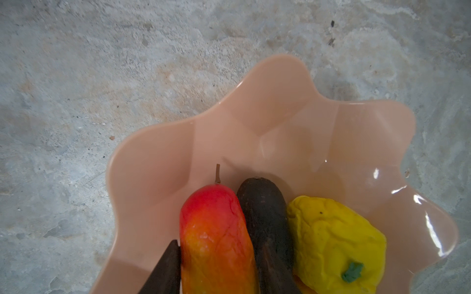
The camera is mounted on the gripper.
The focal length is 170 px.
If this photo were printed on clear film and viewed from the back, would the black speckled oval avocado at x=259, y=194 be on the right or left of the bumpy yellow fruit at x=337, y=239? right
Suppose someone rolled the bumpy yellow fruit at x=337, y=239 directly at the black speckled oval avocado. Would it head toward the left or right of the photo? left
